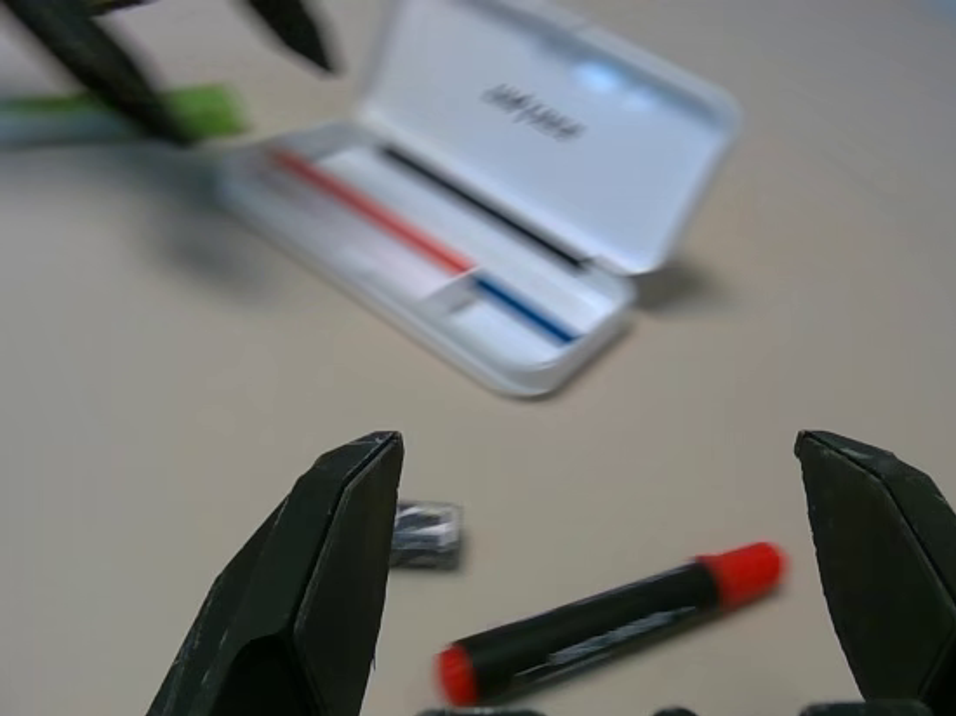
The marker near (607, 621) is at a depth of 19 cm.
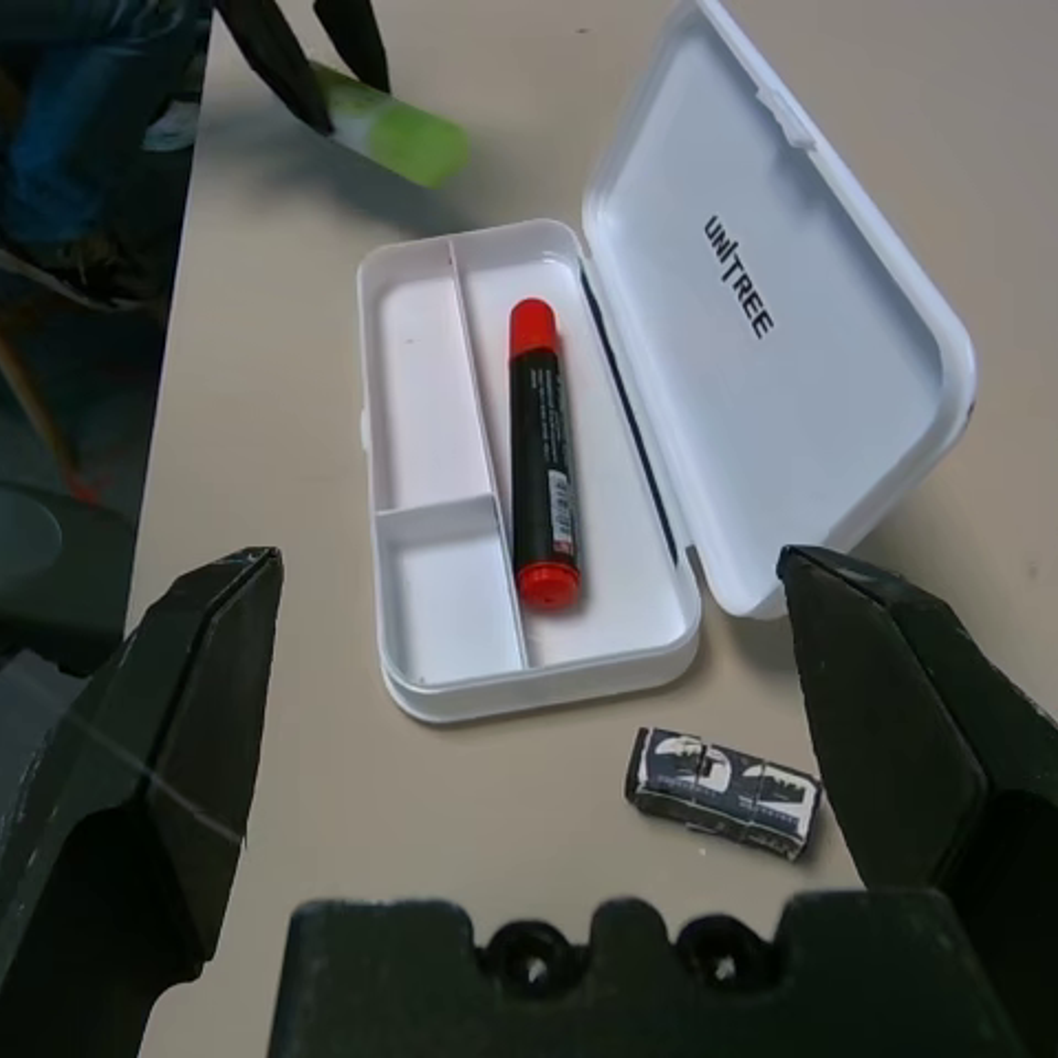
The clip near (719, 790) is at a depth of 19 cm.
